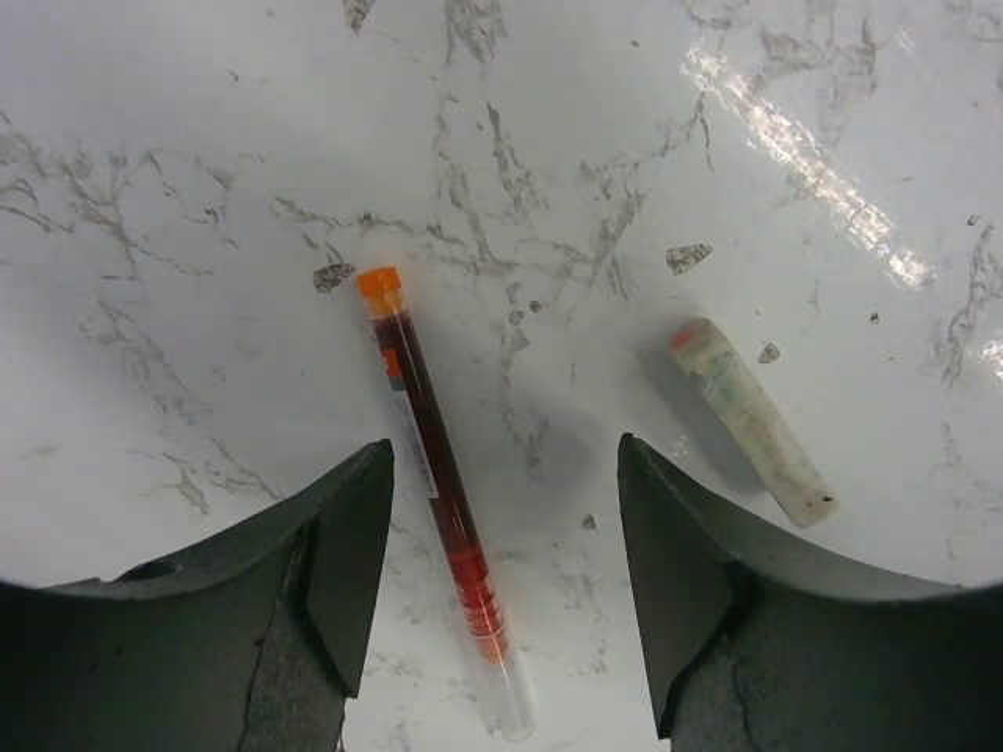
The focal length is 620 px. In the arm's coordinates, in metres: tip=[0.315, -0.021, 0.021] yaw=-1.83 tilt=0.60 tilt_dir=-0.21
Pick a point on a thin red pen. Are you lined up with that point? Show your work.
Thin red pen: pixel (436, 502)
Going straight down, the gripper lands at: (505, 437)
Error right in the picture ≈ -0.018 m
Error up in the picture ≈ -0.015 m
Picture right, in the arm's axes = (cos(yaw), sin(yaw)) = (cos(-1.83), sin(-1.83)) = (-0.256, -0.967)
Picture up, in the arm's axes = (-sin(yaw), cos(yaw)) = (0.967, -0.256)
Move = error right * picture right + error up * picture up = -0.018 * (-0.256, -0.967) + (-0.015) * (0.967, -0.256) = (-0.010, 0.021) m
Target = tip + move = (0.315, -0.021) + (-0.010, 0.021) = (0.305, 0.000) m
Distance to move = sqrt((-0.010)^2 + 0.021^2) = 0.023 m
Lined up (within 0.02 m)? 0.023 >= 0.02, so no
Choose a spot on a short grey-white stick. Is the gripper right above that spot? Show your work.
Short grey-white stick: pixel (753, 420)
Going straight down, the gripper lands at: (505, 437)
Error right in the picture ≈ 0.057 m
Error up in the picture ≈ 0.011 m
Picture right, in the arm's axes = (cos(yaw), sin(yaw)) = (cos(-1.83), sin(-1.83)) = (-0.256, -0.967)
Picture up, in the arm's axes = (-sin(yaw), cos(yaw)) = (0.967, -0.256)
Move = error right * picture right + error up * picture up = 0.057 * (-0.256, -0.967) + 0.011 * (0.967, -0.256) = (-0.004, -0.058) m
Target = tip + move = (0.315, -0.021) + (-0.004, -0.058) = (0.311, -0.079) m
Distance to move = sqrt((-0.004)^2 + (-0.058)^2) = 0.058 m
Lined up (within 0.02 m)? 0.058 >= 0.02, so no
